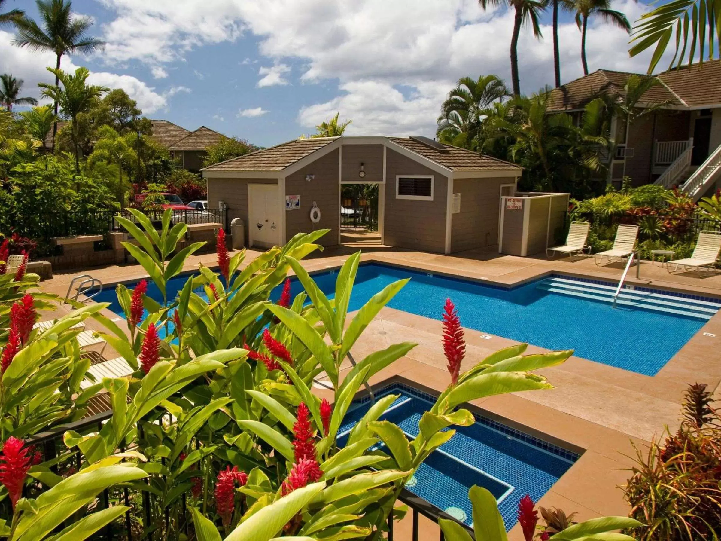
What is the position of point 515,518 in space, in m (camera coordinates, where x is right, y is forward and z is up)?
(1.36, 4.50, -2.18)

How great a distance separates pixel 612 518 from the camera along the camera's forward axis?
1425 mm

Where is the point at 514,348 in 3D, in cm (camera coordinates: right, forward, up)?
(50, 169, -26)

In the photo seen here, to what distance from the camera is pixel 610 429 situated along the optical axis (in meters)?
5.24

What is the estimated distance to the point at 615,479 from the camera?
4.39m

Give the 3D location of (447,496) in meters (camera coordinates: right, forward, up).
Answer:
(0.84, 4.94, -2.18)

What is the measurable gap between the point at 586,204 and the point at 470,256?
14.7ft

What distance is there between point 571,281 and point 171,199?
57.7ft

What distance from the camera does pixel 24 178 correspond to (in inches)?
493

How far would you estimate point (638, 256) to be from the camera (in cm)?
1263

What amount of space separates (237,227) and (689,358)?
1260cm

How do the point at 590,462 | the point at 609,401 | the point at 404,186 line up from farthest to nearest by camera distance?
1. the point at 404,186
2. the point at 609,401
3. the point at 590,462

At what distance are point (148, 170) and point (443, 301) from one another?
22464 millimetres

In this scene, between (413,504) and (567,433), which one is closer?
(413,504)

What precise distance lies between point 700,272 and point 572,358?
7.81 metres

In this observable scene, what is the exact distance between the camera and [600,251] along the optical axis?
52.5ft

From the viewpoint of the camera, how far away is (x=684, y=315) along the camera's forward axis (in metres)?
10.9

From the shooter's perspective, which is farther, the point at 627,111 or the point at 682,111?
the point at 682,111

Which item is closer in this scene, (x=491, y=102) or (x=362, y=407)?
(x=362, y=407)

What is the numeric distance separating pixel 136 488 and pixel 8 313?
60.4 inches

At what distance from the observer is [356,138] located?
16811 mm

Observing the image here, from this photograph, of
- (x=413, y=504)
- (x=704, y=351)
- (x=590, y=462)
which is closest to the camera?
(x=413, y=504)

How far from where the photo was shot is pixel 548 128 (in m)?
20.4
